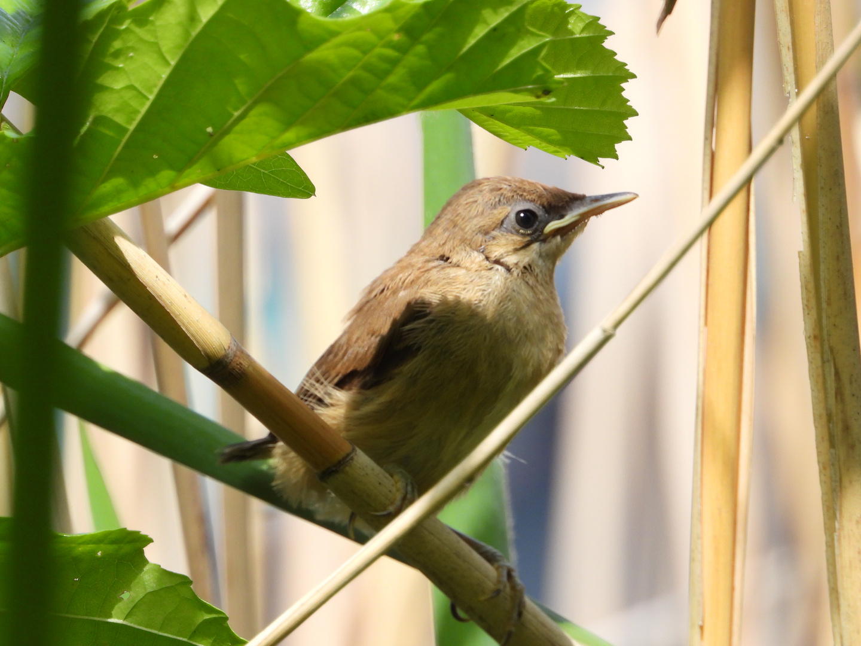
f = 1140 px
Along the viewing direction, how far away is the bird seen at (442, 338)?
Answer:
Approximately 20.8 cm
